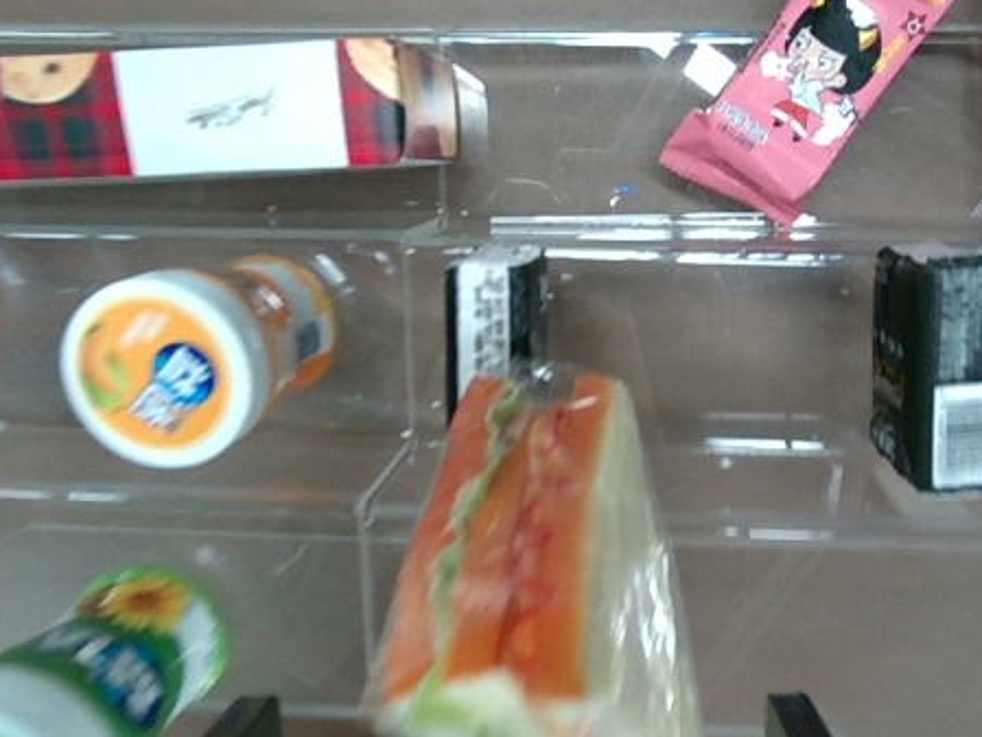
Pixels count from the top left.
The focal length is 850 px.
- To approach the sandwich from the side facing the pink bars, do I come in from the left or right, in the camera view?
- Right.
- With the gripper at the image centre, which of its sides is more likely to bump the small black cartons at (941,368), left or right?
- Right.
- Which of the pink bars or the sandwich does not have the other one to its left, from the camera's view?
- The sandwich.
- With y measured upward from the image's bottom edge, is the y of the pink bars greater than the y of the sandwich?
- Yes.
